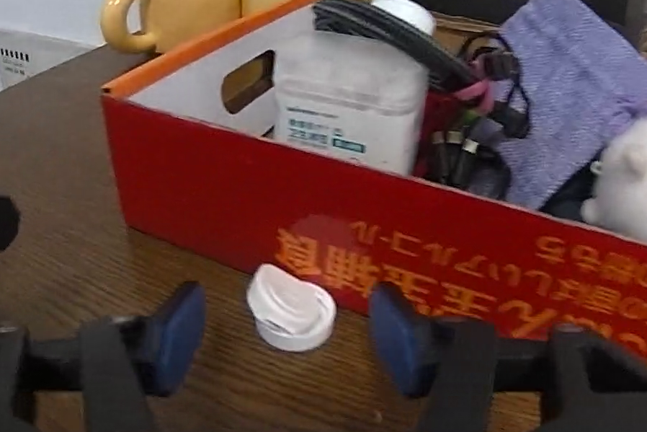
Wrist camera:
Which side of the frame should the arm head for if it wants to avoid the purple pouch @ (576, 94): right or left?
left
Which side of the small white cap @ (291, 308) is the inner side, facing the purple pouch @ (576, 94), in the image, right or left?
right
